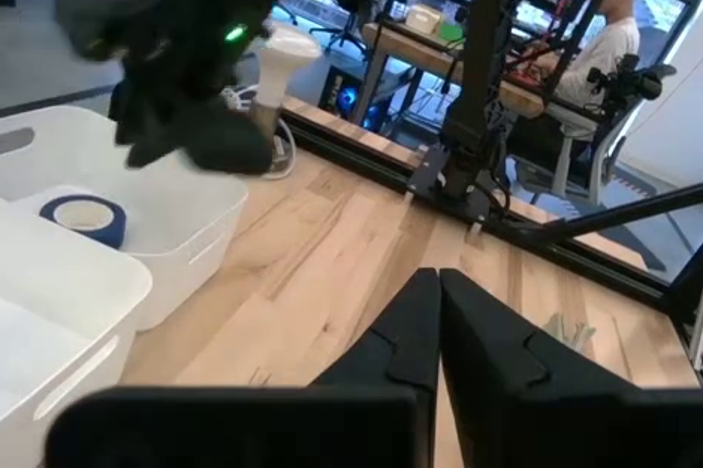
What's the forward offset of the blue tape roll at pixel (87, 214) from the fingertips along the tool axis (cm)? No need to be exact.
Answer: 28 cm
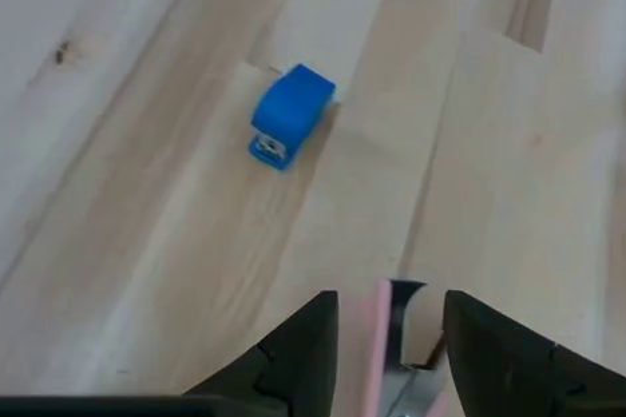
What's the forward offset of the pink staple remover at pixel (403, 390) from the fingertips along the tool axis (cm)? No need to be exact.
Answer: 2 cm
